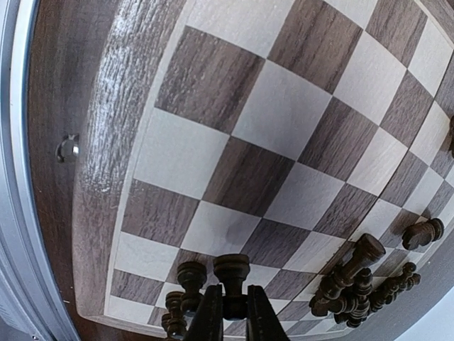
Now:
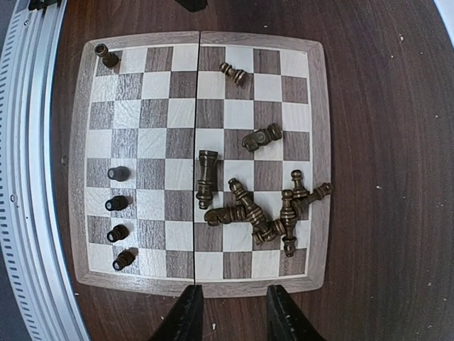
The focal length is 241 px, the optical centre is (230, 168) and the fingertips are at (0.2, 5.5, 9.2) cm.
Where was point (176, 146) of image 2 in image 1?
[339, 217]
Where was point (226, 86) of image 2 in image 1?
[440, 148]
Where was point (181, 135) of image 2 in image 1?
[357, 202]
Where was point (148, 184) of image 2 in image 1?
[261, 259]
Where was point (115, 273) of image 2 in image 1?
[148, 325]
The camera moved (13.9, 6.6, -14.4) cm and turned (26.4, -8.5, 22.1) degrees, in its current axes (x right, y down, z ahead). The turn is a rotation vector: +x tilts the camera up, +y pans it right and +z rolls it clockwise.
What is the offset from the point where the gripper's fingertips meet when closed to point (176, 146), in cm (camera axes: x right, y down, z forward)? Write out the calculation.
Match in image 1: (339, 217)
Lens distortion: large, but it mostly cancels out here
Without the rotation = (339, 217) rotated by (-26.4, 8.5, -22.1) degrees = (451, 291)
Shift in x = 451 - 176 = 275 px
Pixels from centre = 451 - 230 = 221 px
Depth = (focal length * move right - pixels from centre * move ahead) / shift = (241 * 13.9 - 221 * (-14.4)) / 275 = (3349.9 - (-3182.4)) / 275 = 6532.3 / 275 = 23.8 cm
Right of the camera = (x - centre x) * depth / focal length = (176 - 230) * 23.8 / 241 = -5.3 cm
Down from the camera = (y - centre y) * depth / focal length = (146 - 168) * 23.8 / 241 = -2.2 cm
From the fingertips = (right, down, depth) - fingertips = (-5.3, -2.2, 23.8) - (0.2, 5.5, 9.2) = (-5.5, -7.7, 14.6) cm
Is that point where the fingertips would close? no
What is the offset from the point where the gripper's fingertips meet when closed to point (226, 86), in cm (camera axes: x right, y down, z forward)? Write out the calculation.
Match in image 1: (440, 148)
Lens distortion: too large to triangulate
Depth by eye ~ 23.6 cm
Right of the camera ~ -0.4 cm
Down from the camera ~ -8.3 cm
From the fingertips = (right, down, depth) - fingertips = (-0.4, -8.3, 23.6) - (0.2, 5.5, 9.2) = (-0.6, -13.8, 14.4) cm
Is that point where the fingertips would close? no
